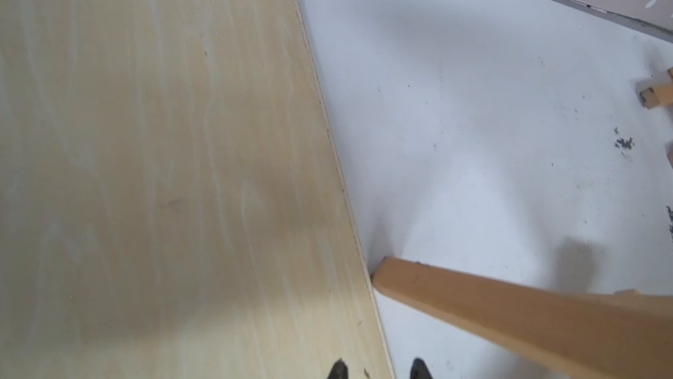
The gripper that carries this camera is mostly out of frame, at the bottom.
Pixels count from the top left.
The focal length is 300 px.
Check whether the plywood sheet at [164, 301] sits less than 30 cm away from the jaw tips. (yes/no)
Yes.
